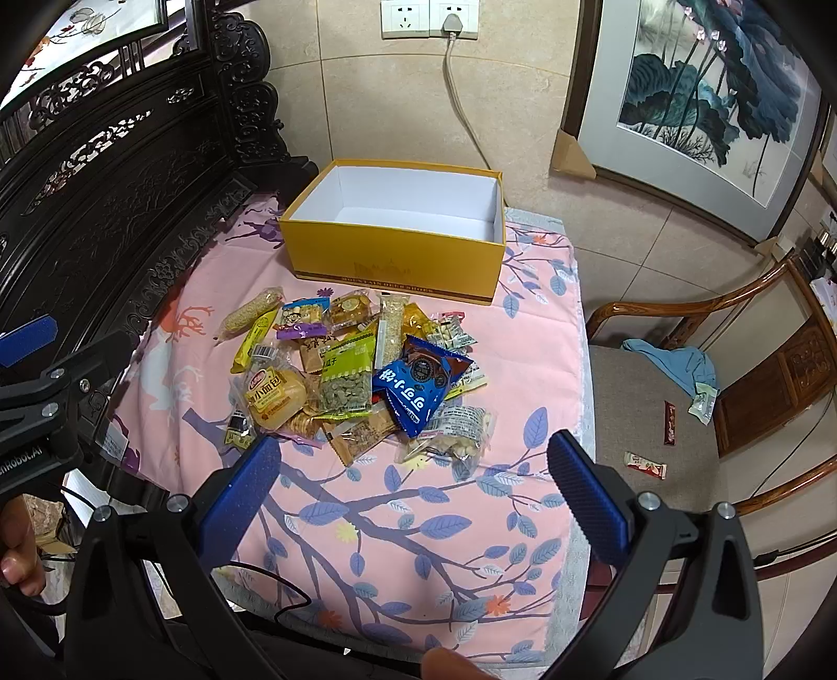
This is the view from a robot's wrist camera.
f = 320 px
Toward the blue packet at column 417, row 381, the pink patterned cloth at column 419, row 553 must move in the image in this vertical direction: up.
The green packet at column 344, row 395 is the target; the vertical direction the yellow-rimmed box at column 376, row 227 needs to travel in the image is down.
